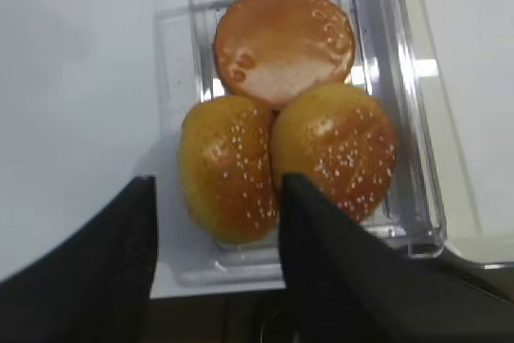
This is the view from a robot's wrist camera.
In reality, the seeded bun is 5.3 cm wide.
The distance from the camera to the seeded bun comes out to 25.1 cm.
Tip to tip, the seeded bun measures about 8.4 cm.
